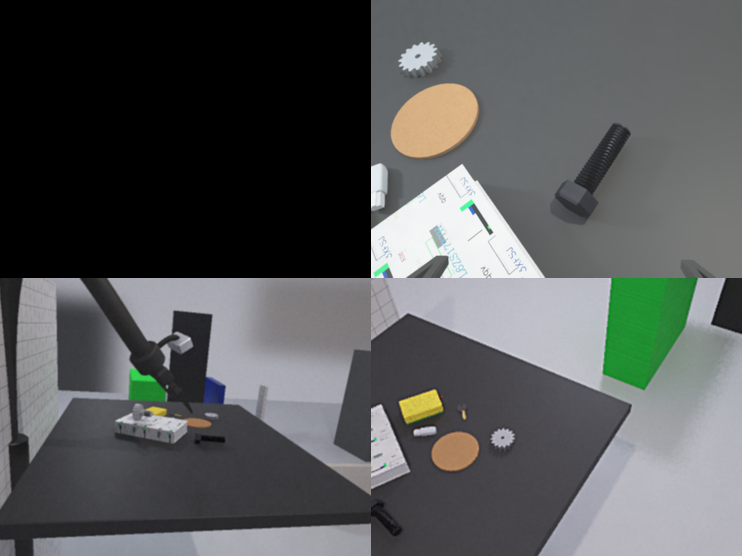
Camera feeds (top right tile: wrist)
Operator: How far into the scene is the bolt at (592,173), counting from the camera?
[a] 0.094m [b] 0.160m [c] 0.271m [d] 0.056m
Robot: [c] 0.271m
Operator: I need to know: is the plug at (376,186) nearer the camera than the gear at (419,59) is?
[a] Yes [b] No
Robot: [a] Yes
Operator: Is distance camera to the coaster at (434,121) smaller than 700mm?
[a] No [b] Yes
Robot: [b] Yes
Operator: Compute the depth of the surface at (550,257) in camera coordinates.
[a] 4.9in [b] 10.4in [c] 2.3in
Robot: [b] 10.4in
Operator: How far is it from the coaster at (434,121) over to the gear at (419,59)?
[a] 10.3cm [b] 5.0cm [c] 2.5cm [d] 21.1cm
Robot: [a] 10.3cm
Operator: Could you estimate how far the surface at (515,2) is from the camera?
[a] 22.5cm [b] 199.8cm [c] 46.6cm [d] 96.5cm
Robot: [c] 46.6cm
